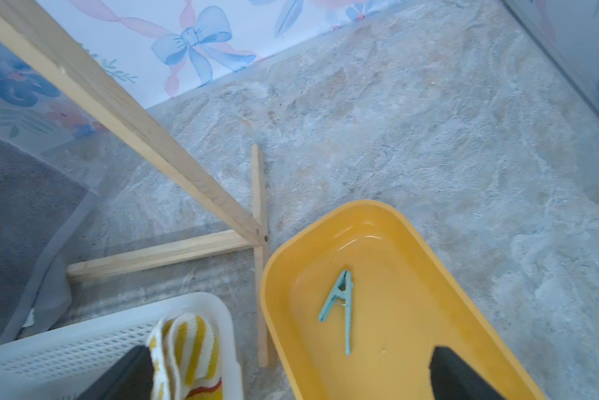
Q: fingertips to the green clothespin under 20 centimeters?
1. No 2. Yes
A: 1.
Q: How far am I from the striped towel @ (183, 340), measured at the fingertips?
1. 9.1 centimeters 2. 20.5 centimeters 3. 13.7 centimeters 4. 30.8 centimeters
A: 2.
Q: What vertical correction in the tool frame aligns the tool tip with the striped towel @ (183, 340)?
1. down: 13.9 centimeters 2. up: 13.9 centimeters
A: 1.
